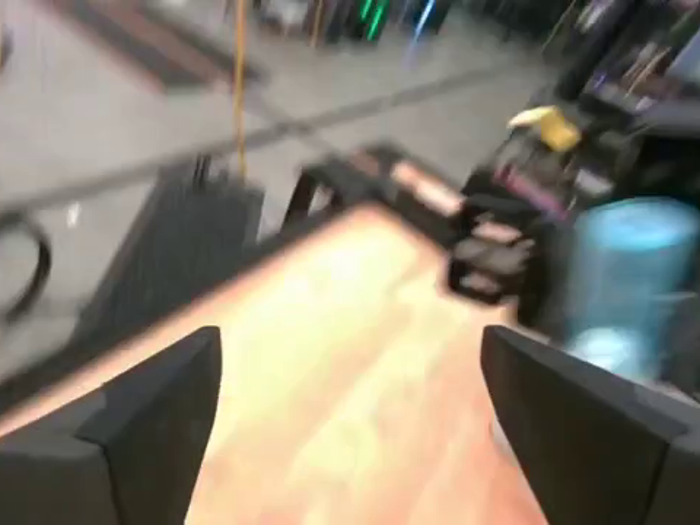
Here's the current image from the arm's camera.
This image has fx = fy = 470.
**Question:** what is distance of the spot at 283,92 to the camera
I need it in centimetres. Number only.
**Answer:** 322.4

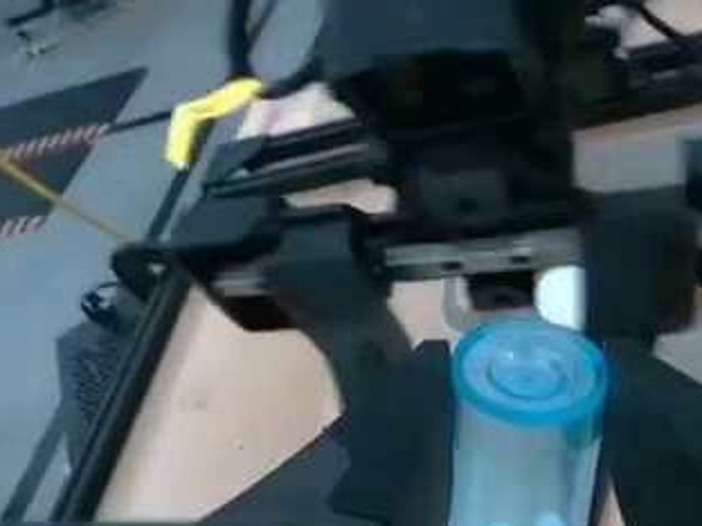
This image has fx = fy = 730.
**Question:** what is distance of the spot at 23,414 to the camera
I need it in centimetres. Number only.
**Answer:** 209.4

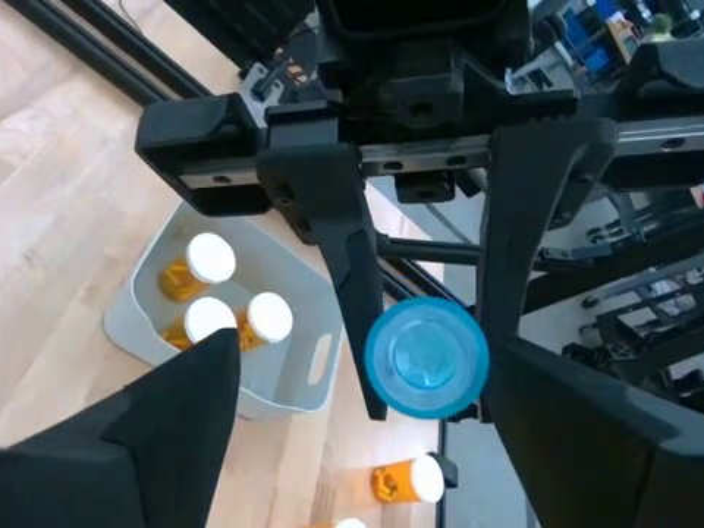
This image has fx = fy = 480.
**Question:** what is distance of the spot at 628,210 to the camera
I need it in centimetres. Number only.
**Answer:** 390.8

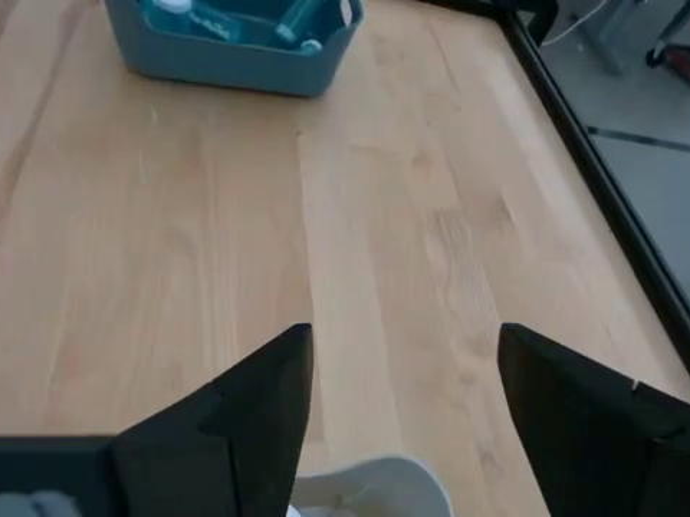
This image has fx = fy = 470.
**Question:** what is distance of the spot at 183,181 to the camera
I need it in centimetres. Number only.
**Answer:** 33.7

